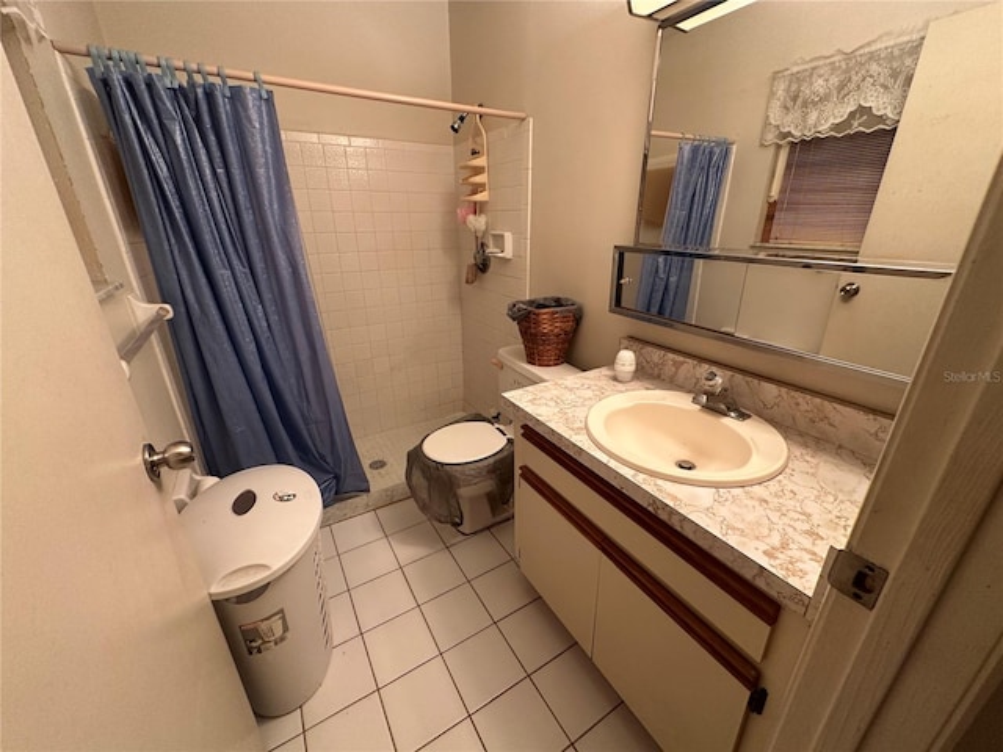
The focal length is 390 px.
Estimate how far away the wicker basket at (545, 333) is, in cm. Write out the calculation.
Endpoints: (517, 324), (578, 324)
Actual size ≈ 23.7 cm
Size in pixels = 578 - 517 = 61 px
Depth = focal length · actual size / size in pixels = 390 · 23.7 / 61 = 151.5 cm
